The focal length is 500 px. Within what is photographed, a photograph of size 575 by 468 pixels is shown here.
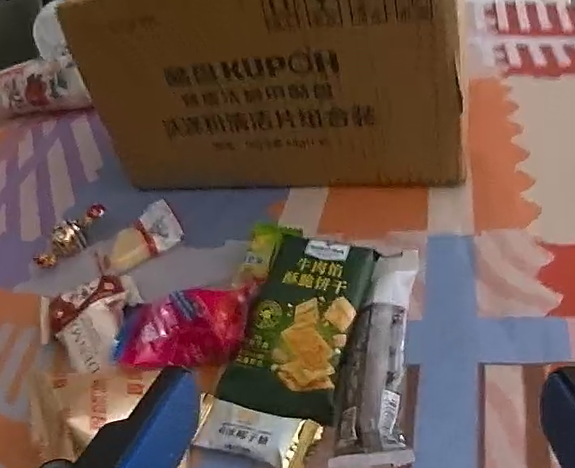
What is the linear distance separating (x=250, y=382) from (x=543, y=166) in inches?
8.25

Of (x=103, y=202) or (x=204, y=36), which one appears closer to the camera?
(x=204, y=36)

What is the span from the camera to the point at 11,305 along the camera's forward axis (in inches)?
11.67

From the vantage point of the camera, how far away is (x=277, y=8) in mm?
221

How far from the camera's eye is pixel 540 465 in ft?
0.504

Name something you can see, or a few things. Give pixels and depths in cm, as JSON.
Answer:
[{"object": "long dark bar", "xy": [375, 361], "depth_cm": 19.0}, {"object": "pink-red packet", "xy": [186, 329], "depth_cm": 22.2}]

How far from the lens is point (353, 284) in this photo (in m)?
0.219

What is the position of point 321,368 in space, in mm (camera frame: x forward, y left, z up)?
(197, -13, -55)

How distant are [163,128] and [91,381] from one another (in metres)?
0.163

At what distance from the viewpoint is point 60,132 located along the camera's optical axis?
47.9 cm

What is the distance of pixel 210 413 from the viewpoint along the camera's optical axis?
20.3 centimetres

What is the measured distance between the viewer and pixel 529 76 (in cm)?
35.1

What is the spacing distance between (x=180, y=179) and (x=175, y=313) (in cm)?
13.1

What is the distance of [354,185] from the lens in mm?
295

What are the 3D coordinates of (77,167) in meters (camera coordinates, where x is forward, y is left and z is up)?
(0.408, 0.185, 0.056)

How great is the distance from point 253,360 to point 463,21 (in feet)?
0.640

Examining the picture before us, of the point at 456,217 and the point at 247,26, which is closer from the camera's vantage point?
the point at 247,26

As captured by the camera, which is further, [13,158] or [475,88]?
[13,158]
